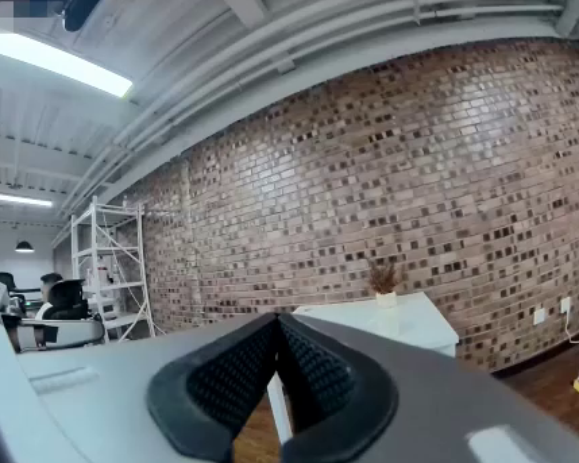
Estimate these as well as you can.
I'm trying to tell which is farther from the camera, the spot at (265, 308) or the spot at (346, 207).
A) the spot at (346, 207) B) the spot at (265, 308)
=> B) the spot at (265, 308)
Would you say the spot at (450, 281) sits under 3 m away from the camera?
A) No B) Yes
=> B) Yes
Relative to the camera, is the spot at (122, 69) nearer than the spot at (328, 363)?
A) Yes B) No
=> B) No
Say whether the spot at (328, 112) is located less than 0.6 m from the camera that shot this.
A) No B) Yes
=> A) No
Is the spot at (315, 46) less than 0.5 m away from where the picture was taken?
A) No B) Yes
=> A) No
